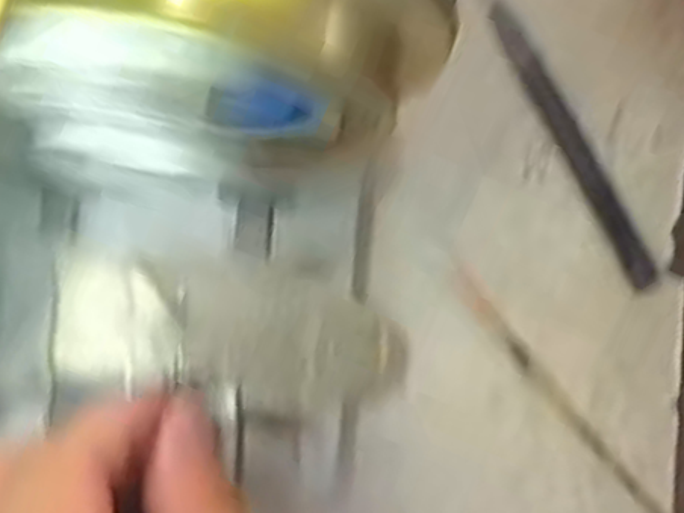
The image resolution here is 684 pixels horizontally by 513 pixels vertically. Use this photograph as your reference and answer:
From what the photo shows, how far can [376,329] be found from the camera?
39.2 cm

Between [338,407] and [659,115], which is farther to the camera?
[659,115]

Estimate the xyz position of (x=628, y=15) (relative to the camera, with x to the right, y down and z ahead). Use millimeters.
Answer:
(116, -97, 442)

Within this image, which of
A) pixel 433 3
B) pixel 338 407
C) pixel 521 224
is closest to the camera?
pixel 433 3

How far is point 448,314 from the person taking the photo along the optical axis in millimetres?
416

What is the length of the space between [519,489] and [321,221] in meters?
0.124

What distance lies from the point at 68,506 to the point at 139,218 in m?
0.176

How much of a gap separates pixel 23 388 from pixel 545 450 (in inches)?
7.50

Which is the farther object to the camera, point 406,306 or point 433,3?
point 406,306

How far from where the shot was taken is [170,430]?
0.844 ft

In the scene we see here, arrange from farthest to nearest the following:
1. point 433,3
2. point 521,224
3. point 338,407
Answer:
point 521,224 > point 338,407 > point 433,3

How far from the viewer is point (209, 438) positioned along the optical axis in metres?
0.263

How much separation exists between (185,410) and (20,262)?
13.6cm

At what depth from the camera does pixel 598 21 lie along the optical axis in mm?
445

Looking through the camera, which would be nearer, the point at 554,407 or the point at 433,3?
the point at 433,3

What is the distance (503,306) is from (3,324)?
184mm

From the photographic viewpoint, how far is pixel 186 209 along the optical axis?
15.16 inches

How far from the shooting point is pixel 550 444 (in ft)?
1.327

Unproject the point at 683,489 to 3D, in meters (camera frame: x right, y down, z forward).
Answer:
(0.128, 0.087, 0.404)

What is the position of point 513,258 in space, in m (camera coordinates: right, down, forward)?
(0.067, 0.001, 0.423)

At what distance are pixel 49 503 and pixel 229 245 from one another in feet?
0.581

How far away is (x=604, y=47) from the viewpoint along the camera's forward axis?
44.1 cm

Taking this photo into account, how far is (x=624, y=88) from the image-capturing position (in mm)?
434
